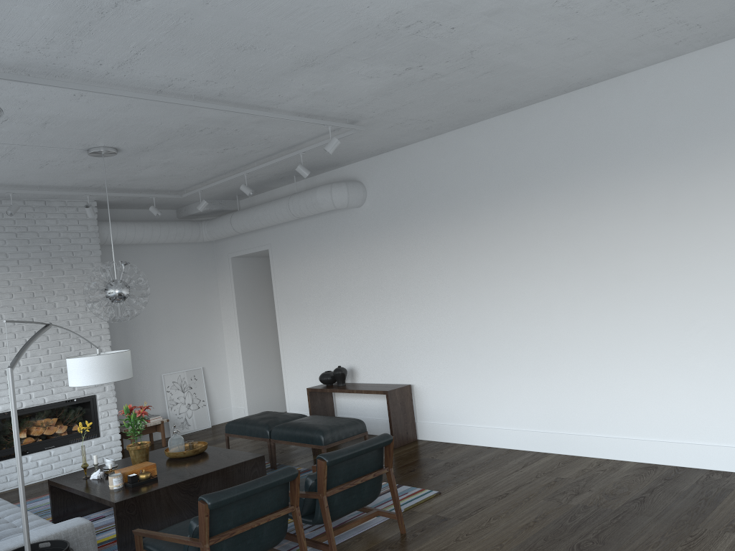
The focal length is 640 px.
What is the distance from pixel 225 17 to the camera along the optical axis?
11.1 ft

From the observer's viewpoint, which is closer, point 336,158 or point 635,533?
point 635,533

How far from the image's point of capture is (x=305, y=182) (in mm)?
8156

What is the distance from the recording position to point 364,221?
24.4ft

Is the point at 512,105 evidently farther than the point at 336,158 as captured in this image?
No

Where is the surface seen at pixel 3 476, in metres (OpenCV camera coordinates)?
(-3.96, 2.18, 6.91)

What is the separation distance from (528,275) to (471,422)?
1673 millimetres

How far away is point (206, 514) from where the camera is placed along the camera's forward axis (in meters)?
3.38

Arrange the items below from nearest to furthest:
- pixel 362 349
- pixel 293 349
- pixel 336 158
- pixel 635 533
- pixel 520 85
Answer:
pixel 635 533 → pixel 520 85 → pixel 336 158 → pixel 362 349 → pixel 293 349

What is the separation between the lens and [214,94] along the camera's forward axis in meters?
4.57

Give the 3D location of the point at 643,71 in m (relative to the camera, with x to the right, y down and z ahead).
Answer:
(2.23, -1.65, 5.14)

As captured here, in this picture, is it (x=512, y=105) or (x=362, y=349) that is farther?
(x=362, y=349)

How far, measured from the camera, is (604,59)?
15.8ft

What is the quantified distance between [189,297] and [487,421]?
4.96 metres

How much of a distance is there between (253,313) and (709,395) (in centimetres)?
644

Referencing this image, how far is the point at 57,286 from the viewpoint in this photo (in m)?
7.50

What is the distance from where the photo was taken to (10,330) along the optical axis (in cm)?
710

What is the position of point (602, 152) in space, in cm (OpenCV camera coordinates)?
(200, -105, 542)

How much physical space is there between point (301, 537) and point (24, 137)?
3.76 metres

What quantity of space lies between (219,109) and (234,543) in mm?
2952

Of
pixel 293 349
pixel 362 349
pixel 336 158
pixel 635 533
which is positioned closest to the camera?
pixel 635 533

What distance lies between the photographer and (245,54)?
3.91 metres

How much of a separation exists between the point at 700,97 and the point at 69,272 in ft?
22.4
